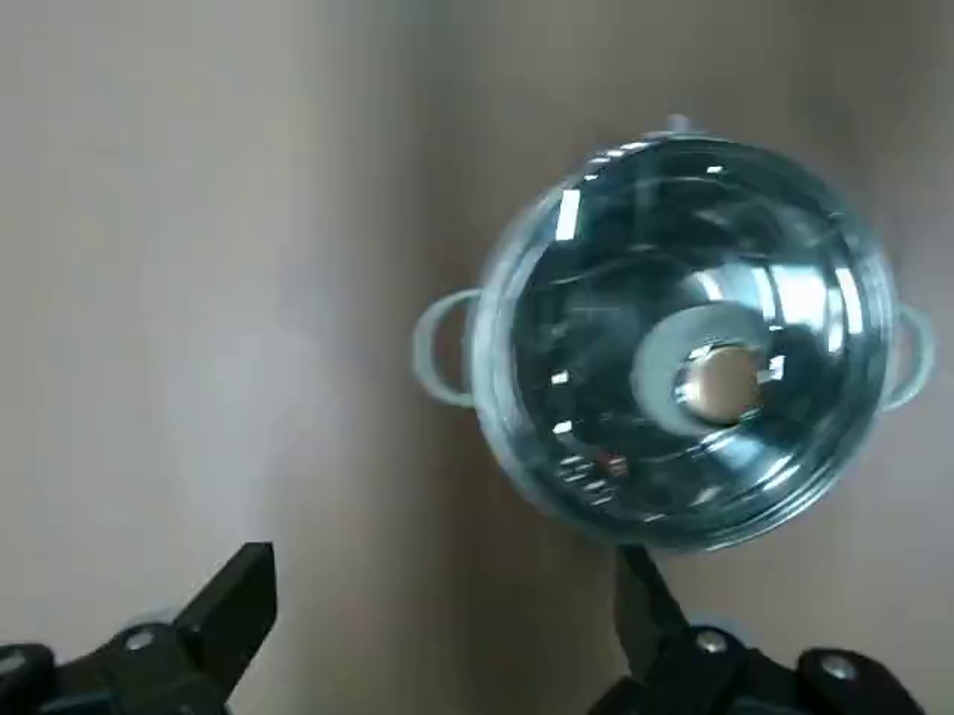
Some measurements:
Q: Could you tell me the side and height adjustment to line the gripper up with the lid near (680,328), in cm? Digits only. Count right and down as positive.
A: [+10.1, -5.3]
Q: Tell me whether the jaws would still fall short of the lid near (680,328) once pushed 10 cm along their axis.
A: yes
